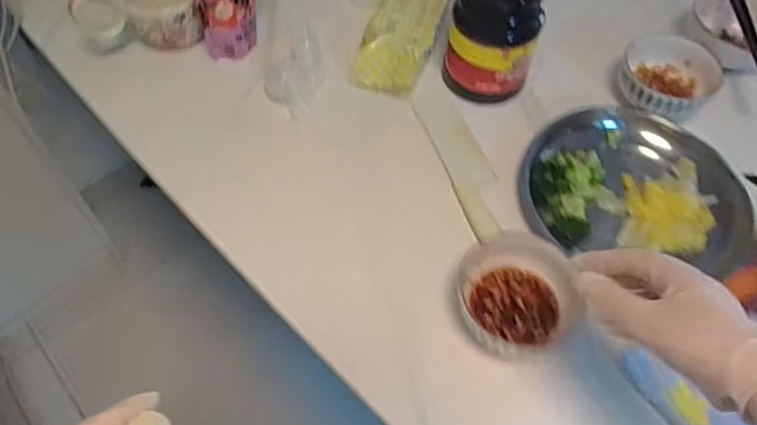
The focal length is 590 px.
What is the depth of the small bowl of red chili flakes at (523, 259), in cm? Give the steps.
Opposite edges: (520, 230), (520, 358)
Actual size ≈ 12.6 cm
Size in the image = 358 − 230 = 128 px
Distance = focal length × actual size ÷ size in the image = 590 × 12.6 ÷ 128 = 58.1 cm
